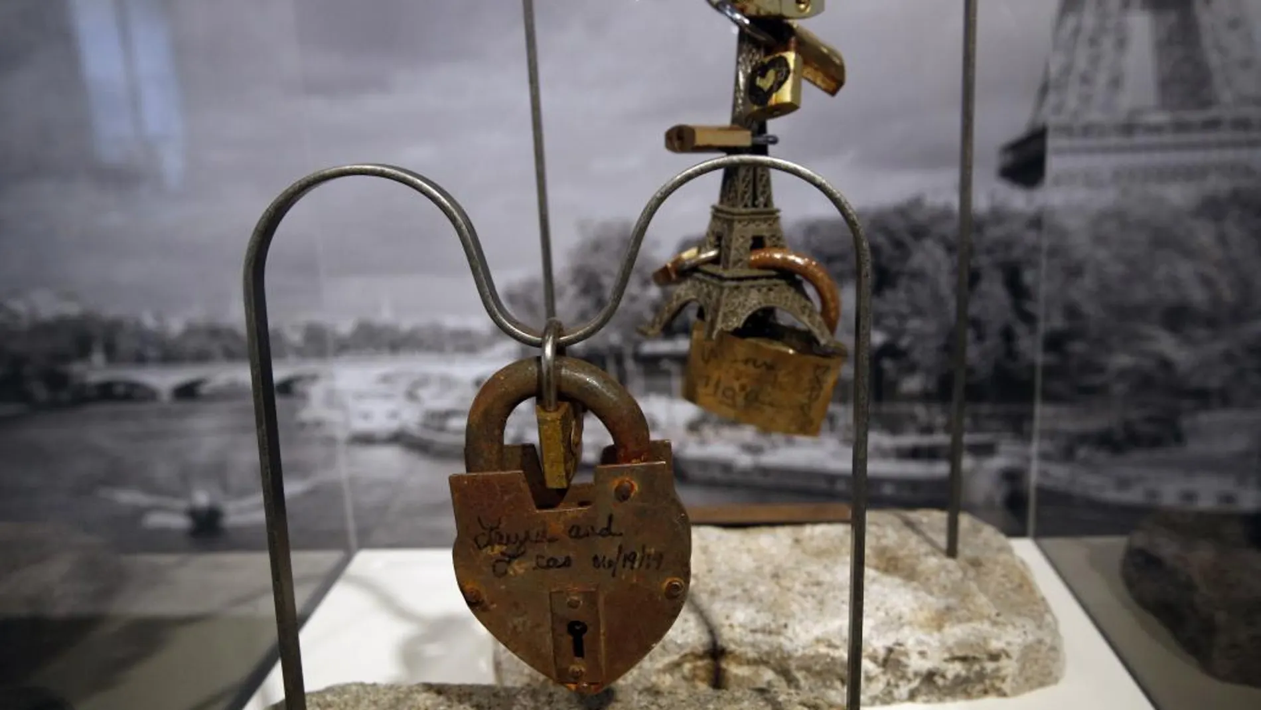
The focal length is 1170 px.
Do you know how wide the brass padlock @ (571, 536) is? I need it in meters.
0.086 meters
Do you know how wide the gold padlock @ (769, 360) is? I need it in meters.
0.076 meters
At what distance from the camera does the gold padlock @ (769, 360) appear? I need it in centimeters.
56.6 centimeters
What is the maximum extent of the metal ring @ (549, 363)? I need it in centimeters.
3.2 centimeters
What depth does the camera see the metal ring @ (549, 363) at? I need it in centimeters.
41.1 centimeters
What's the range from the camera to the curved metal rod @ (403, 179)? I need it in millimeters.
422 millimeters
